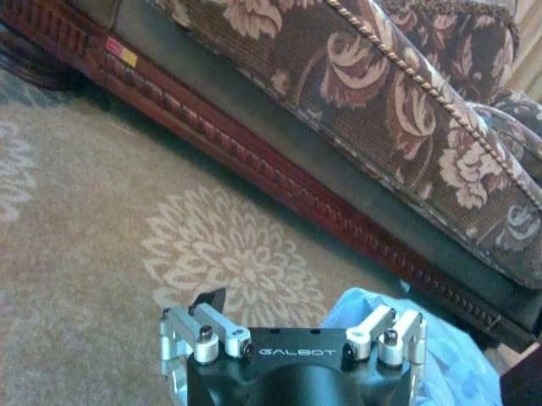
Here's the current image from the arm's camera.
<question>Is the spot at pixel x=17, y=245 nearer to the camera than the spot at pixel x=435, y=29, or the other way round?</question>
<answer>the spot at pixel x=17, y=245</answer>
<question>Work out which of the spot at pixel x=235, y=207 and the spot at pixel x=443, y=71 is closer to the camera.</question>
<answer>the spot at pixel x=235, y=207</answer>
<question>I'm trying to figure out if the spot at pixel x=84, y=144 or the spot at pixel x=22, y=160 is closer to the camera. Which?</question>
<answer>the spot at pixel x=22, y=160</answer>
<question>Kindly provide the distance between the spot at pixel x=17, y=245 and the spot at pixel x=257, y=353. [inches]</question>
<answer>approximately 16.4 inches</answer>
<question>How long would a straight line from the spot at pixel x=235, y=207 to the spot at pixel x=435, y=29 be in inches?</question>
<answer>approximately 41.4 inches</answer>
